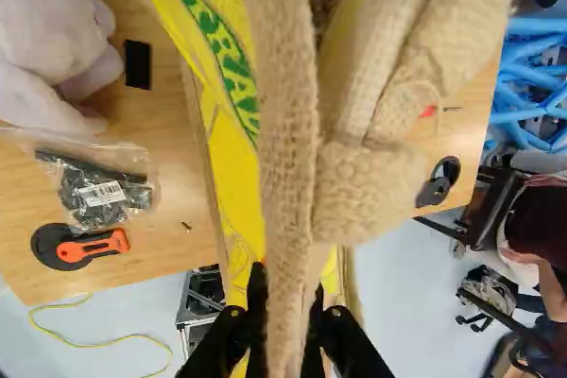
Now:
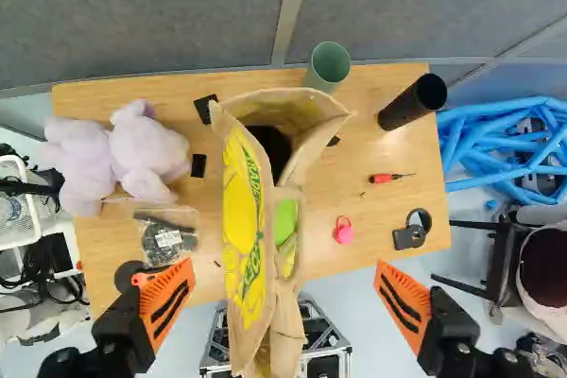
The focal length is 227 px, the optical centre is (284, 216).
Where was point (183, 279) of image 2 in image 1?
moved
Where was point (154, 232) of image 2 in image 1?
[76, 184]
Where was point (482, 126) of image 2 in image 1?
[514, 49]
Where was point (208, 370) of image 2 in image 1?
[186, 325]
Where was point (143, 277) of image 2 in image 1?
[75, 247]
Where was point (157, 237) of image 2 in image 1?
[82, 192]
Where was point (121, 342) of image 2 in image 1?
on the gripper
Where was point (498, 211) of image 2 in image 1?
[492, 152]
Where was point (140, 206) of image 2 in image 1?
[40, 140]
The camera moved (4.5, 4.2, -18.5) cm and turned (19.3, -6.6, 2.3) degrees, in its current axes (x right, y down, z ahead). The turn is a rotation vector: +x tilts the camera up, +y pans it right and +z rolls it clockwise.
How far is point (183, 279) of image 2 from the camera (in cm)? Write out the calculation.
In image 1: it moved, so can't triangulate
Estimated depth ~ 16.2 cm
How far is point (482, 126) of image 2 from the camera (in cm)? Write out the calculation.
In image 1: (514, 49)
Lens distortion: too large to triangulate
Estimated depth ~ 125.6 cm
